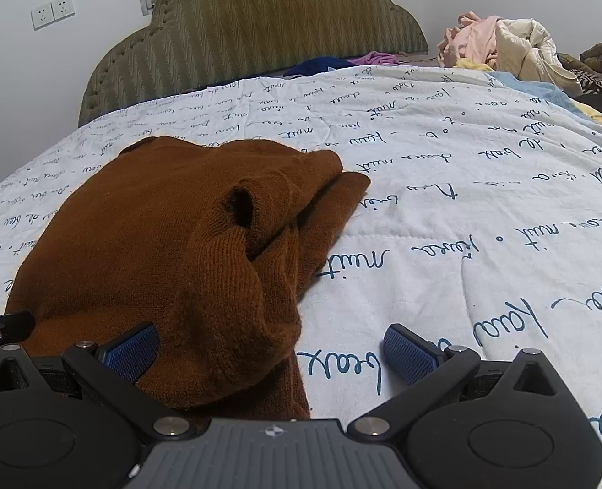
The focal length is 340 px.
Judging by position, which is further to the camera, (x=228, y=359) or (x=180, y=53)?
(x=180, y=53)

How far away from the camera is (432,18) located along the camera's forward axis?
1.803m

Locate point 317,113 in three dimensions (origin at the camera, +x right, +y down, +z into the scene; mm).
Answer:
(26, -186, 463)

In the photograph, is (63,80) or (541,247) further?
(63,80)

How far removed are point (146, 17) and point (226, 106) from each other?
920 millimetres

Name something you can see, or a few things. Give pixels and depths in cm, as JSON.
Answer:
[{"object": "garment", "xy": [167, 242], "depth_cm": 16.7}]

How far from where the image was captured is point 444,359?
0.291 ft

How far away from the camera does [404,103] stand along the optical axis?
440mm

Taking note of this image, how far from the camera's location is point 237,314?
100 mm

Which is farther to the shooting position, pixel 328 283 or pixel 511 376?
pixel 328 283

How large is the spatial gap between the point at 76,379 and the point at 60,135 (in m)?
1.350

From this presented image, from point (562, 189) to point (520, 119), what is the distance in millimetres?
169

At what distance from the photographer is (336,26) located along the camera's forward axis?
4.878ft

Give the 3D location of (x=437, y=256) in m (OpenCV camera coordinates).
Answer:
(0.077, 0.007, 0.181)

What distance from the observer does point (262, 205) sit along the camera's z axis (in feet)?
0.441

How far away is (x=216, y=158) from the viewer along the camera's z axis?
22.1cm

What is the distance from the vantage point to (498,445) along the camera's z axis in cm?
4.6

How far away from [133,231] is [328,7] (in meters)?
1.737
